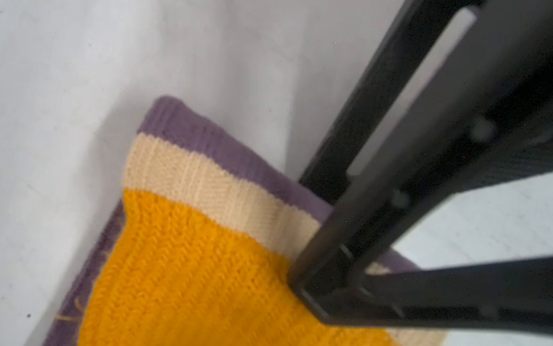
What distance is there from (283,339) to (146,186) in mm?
48

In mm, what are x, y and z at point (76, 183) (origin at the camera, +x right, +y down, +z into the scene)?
(-59, 3, 94)

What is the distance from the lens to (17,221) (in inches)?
3.40

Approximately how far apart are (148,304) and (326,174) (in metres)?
0.063

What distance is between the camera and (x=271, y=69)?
124mm

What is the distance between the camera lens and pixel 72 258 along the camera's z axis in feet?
0.295

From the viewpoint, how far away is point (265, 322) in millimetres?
85

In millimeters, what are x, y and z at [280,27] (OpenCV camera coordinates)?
(0, -47, 129)

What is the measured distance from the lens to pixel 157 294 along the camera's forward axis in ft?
0.255

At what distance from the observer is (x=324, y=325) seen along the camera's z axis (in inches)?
3.24

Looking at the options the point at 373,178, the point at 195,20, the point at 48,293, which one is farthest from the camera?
the point at 195,20

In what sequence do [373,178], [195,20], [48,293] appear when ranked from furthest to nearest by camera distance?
[195,20] → [48,293] → [373,178]

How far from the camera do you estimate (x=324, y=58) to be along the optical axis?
132mm

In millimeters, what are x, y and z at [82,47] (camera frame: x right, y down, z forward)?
(-61, -37, 103)

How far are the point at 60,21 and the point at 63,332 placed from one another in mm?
88

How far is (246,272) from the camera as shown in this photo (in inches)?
3.29

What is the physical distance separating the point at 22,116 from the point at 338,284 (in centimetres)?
9.7

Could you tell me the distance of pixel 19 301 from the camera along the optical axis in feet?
0.271

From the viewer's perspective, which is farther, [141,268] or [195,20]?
[195,20]

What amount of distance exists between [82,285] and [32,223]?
23 millimetres

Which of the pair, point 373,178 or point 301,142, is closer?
point 373,178

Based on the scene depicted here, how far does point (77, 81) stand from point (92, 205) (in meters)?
0.037

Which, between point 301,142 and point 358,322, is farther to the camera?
point 301,142
